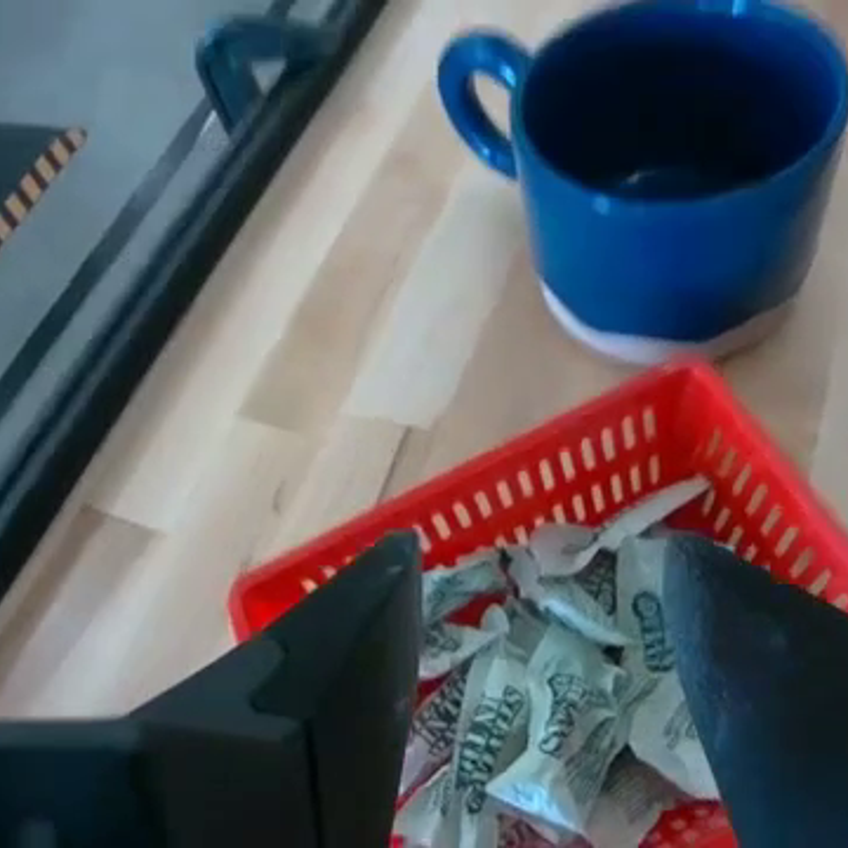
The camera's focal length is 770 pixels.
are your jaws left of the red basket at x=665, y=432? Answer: Yes
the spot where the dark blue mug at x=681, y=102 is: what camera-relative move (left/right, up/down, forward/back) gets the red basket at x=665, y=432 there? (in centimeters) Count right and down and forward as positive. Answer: 1.8, -12.3, 4.6
